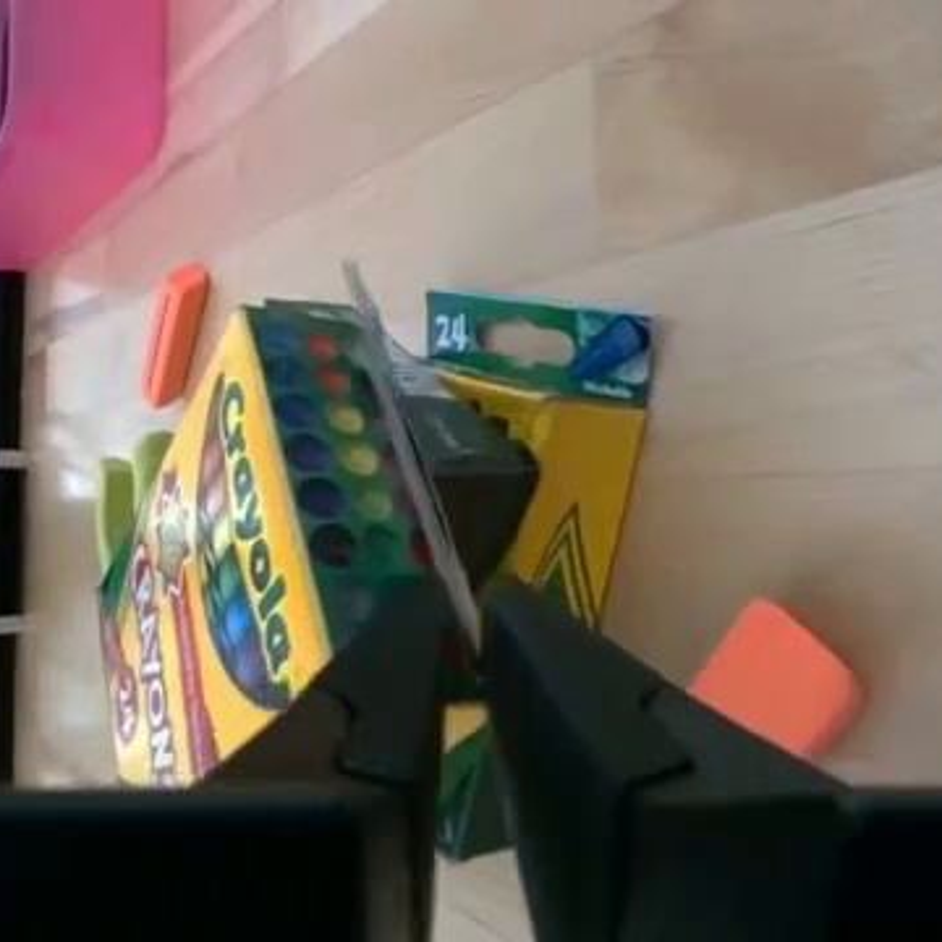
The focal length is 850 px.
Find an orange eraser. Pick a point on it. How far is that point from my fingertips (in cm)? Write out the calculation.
Where the fingertips would meet: pixel (470, 609), depth ≈ 10.9 cm
Orange eraser: pixel (179, 312), depth ≈ 33.3 cm
Forward = object depth - fingertip depth = 33.3 - 10.9 = 22.4 cm
Right of the fingertips ≈ -9.2 cm
Down from the fingertips ≈ -7.8 cm
Distance = √(forward² + right² + down²) = √(22.4² + (-9.2)² + (-7.8)²) = 25.4 cm
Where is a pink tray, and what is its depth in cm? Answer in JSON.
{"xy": [40, 69], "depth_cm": 33.6}
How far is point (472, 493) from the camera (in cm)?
14.7
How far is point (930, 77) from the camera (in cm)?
12.8
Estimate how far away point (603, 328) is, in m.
0.173
